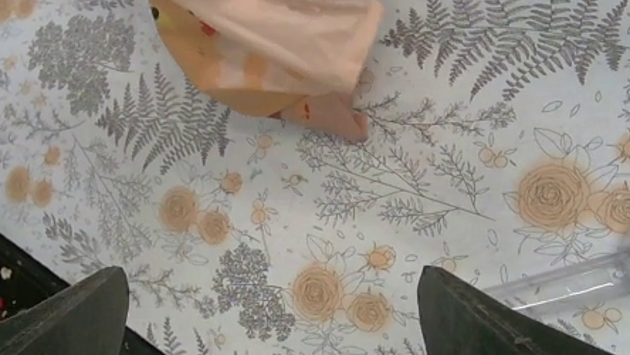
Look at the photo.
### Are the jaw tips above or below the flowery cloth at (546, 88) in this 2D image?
The jaw tips appear below the flowery cloth at (546, 88) in the 2D image.

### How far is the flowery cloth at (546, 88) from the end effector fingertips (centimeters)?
roughly 28.7 centimeters

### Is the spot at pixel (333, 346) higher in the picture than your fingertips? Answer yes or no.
No.

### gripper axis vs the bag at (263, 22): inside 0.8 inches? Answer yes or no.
No

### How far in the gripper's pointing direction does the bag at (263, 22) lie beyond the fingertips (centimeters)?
Roughly 17.6 centimeters ahead of the tips.

